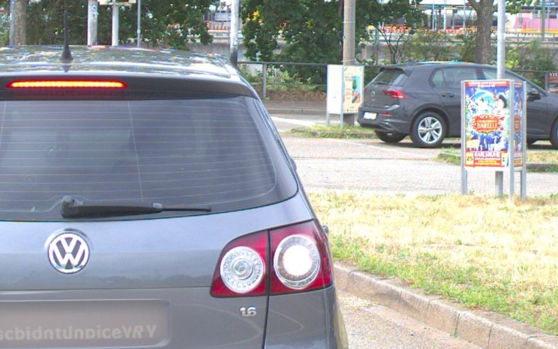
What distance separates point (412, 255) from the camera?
44.1 feet

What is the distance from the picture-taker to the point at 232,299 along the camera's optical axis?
5462 mm

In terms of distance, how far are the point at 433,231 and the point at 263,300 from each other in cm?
1003

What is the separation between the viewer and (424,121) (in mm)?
32245

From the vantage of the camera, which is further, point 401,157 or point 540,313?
point 401,157

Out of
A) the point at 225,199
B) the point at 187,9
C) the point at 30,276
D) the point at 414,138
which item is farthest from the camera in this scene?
the point at 187,9

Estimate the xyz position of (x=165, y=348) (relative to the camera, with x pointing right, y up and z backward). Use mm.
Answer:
(-329, -501, -5628)

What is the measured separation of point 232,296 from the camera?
5452 millimetres

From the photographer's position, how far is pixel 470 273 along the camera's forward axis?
40.3 ft

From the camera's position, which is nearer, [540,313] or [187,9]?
[540,313]

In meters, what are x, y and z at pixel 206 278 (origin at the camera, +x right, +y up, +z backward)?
(-0.21, -0.29, -5.49)

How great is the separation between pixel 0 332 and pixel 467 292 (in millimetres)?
6267

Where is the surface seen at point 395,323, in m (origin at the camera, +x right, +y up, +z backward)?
(0.67, -0.85, -11.10)

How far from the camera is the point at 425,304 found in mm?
11182

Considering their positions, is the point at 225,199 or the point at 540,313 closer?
the point at 225,199

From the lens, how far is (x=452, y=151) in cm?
3184

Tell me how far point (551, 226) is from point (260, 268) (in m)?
11.1

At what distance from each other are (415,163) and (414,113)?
4.04 meters

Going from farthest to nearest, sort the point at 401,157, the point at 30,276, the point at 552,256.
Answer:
the point at 401,157 → the point at 552,256 → the point at 30,276

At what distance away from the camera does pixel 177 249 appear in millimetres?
5439

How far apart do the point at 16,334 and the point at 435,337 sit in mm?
5501

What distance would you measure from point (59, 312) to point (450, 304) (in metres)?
5.85

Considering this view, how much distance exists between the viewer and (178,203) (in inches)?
265
